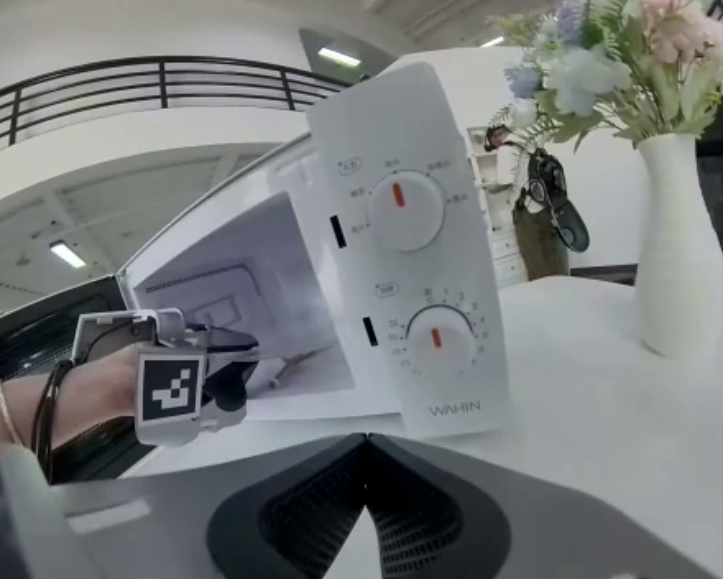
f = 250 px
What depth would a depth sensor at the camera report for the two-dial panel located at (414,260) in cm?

12.6 cm

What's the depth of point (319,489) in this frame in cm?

6.6 cm

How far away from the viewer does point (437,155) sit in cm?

11.2 cm

